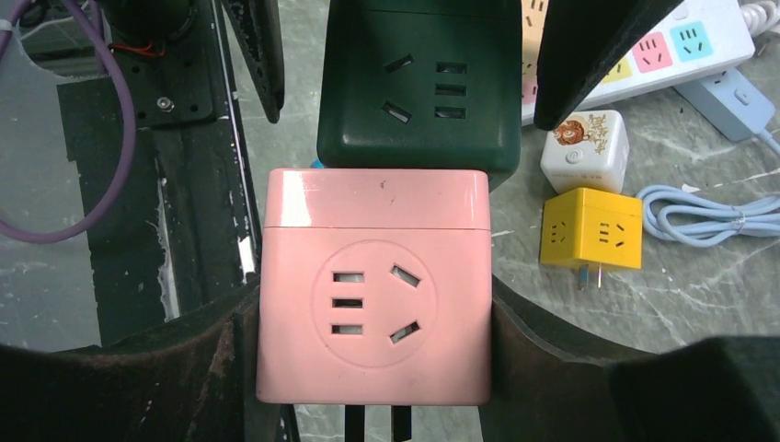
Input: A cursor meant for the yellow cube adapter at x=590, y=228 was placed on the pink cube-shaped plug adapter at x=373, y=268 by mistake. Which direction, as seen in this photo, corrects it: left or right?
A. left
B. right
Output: B.
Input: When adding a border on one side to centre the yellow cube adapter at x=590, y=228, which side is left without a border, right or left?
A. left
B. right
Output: A.
